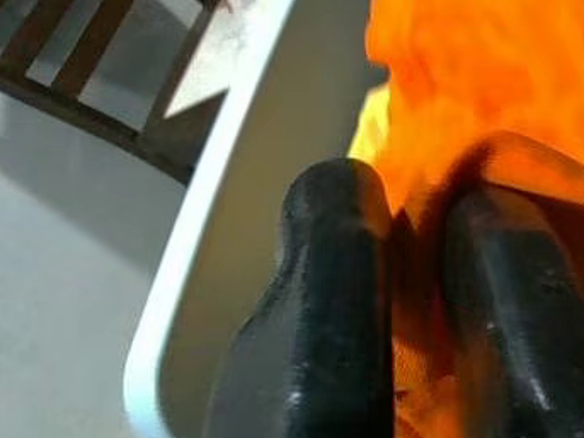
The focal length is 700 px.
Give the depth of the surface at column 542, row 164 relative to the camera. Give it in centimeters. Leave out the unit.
8.9
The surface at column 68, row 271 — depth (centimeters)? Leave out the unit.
107.7
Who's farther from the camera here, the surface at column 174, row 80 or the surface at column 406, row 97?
surface at column 174, row 80
